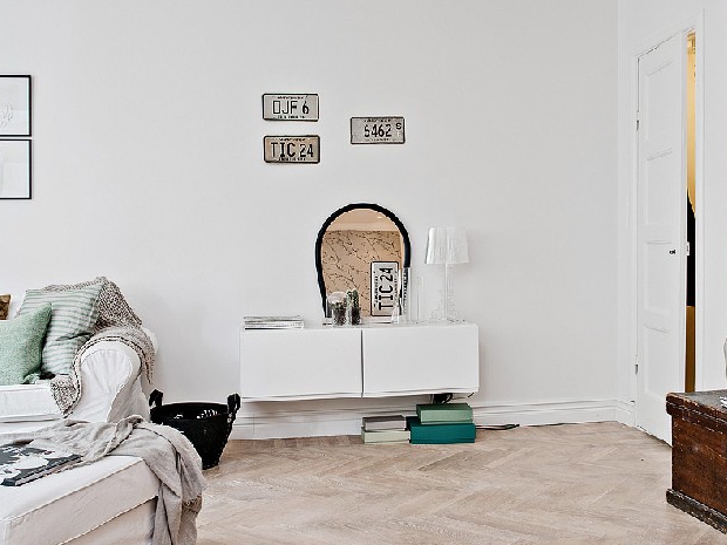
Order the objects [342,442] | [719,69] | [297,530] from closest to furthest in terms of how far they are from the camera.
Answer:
[297,530]
[719,69]
[342,442]

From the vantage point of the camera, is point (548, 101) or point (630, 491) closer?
point (630, 491)

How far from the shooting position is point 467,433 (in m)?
4.59

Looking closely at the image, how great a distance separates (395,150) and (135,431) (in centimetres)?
261

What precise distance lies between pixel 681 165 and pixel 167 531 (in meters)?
3.06

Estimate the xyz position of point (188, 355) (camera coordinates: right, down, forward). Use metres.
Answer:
(-0.98, 0.46, 4.75)

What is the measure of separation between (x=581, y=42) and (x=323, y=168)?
5.66ft

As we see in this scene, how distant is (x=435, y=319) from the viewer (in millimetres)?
4904

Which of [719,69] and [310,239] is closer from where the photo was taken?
[719,69]

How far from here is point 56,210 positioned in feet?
15.3

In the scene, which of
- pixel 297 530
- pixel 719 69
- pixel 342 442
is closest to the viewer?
pixel 297 530

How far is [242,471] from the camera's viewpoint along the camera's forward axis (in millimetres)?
4054

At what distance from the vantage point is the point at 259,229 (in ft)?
15.7

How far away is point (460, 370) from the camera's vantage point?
4.62 meters

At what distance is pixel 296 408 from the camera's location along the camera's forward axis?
15.8 ft

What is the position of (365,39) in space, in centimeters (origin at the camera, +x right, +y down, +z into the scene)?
(1, -134, 486)

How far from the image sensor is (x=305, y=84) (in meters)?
4.82

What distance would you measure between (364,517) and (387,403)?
160 centimetres

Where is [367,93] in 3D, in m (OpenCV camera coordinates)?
(0.02, -1.03, 4.87)

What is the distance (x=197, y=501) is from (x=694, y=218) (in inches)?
111

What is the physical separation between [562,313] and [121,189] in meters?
2.65

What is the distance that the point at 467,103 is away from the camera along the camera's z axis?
16.2 ft
